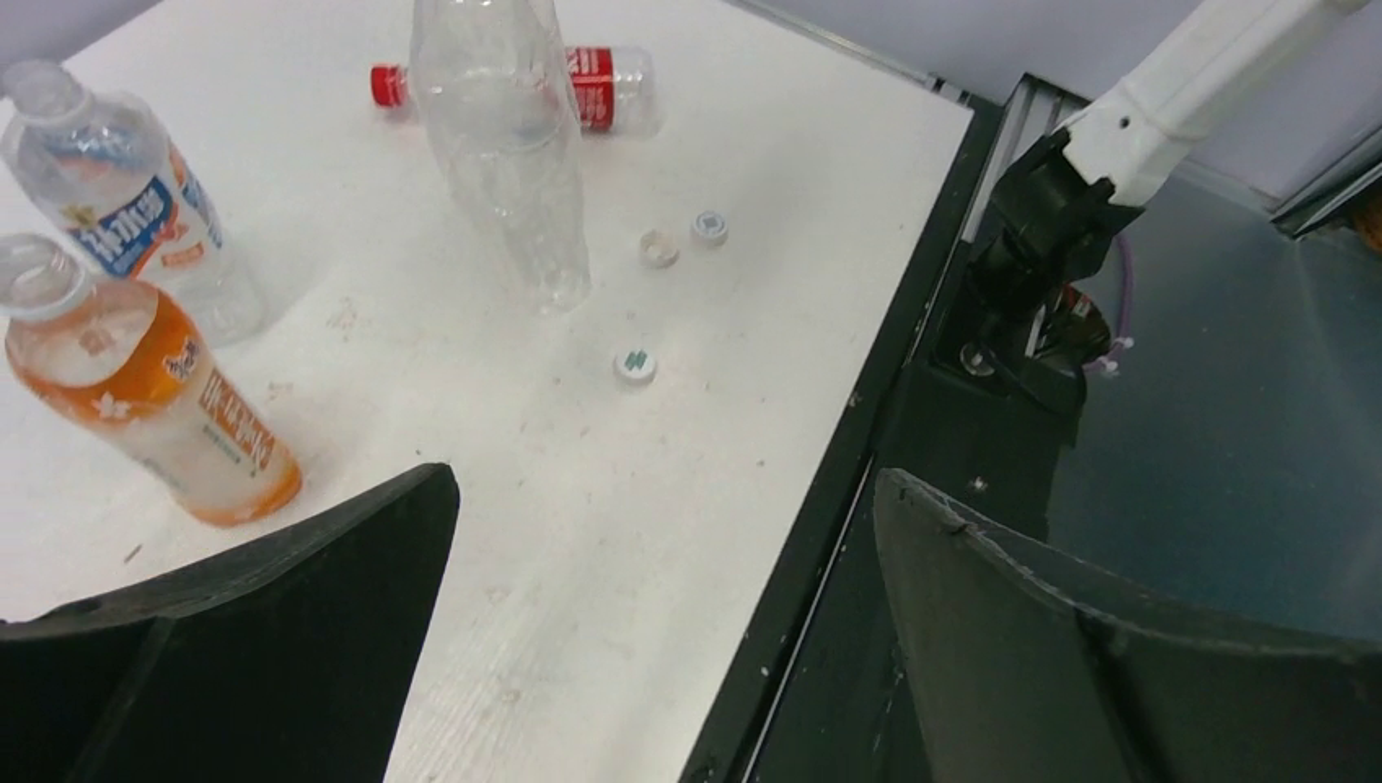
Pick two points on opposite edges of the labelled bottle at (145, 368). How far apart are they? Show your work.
True span ≈ 6.1 cm
Opposite edges: (97, 434), (186, 315)
Span in pixels = √((186 - 97)² + (434 - 315)²) = 149 px
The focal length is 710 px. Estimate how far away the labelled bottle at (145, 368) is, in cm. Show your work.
Depth = focal length · true span / span in pixels = 710 · 6.1 / 149 = 29.1 cm
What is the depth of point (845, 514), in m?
0.488
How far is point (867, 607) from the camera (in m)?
0.456
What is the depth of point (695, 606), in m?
0.445
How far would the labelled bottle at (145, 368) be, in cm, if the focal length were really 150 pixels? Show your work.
Depth = focal length · true span / span in pixels = 150 · 6.1 / 149 = 6.1 cm
